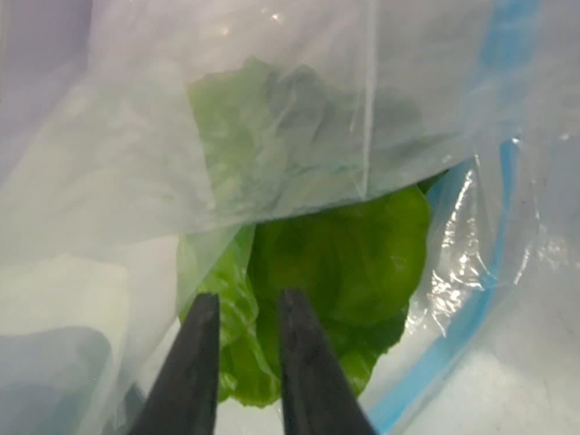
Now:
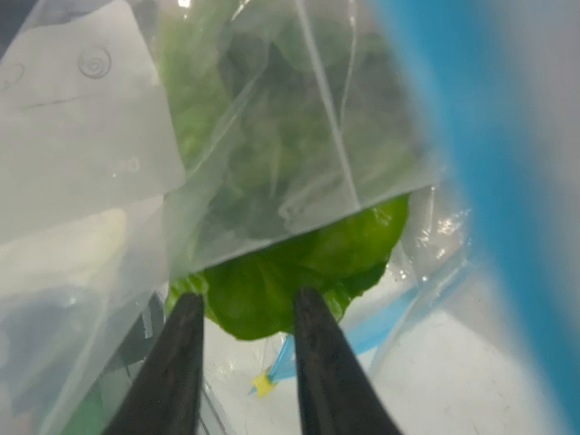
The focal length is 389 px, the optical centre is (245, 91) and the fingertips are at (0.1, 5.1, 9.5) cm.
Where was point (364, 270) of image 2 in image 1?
[386, 320]
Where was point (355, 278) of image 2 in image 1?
[377, 331]
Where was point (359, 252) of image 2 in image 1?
[381, 301]
